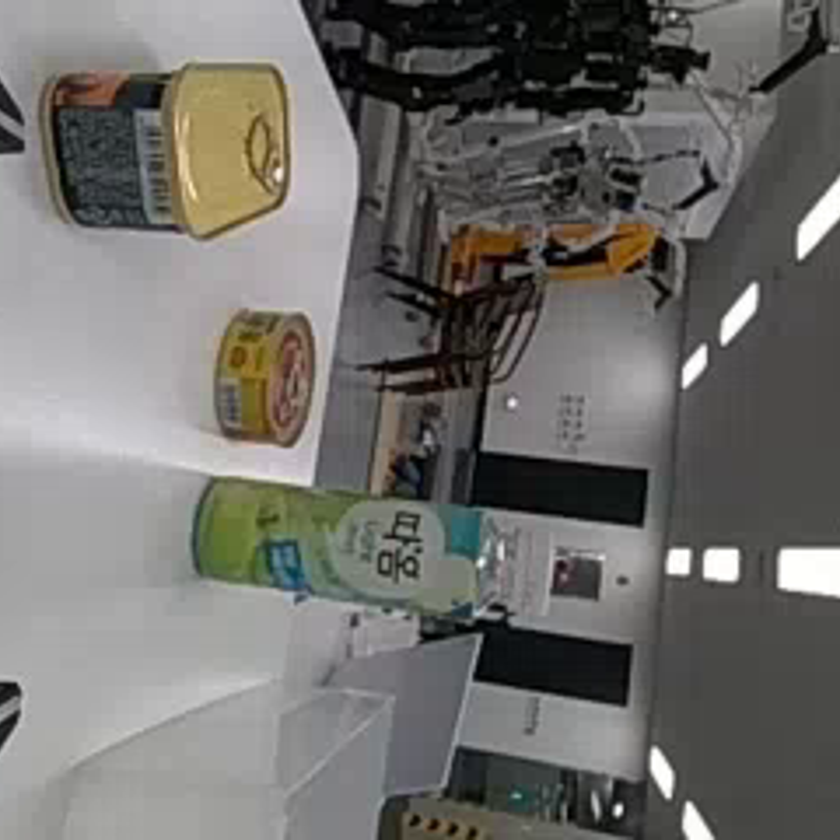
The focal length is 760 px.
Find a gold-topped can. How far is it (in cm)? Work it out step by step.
Position in the image: (166, 141)
Edge pixels: (166, 75), (166, 229)
Size in the image = 229 − 75 = 154 px
Physical size ≈ 4.7 cm
Depth = focal length × physical size ÷ size in the image = 760 × 4.7 ÷ 154 = 23.2 cm
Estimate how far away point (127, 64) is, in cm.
29.1
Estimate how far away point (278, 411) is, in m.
0.412
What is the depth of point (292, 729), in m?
0.394
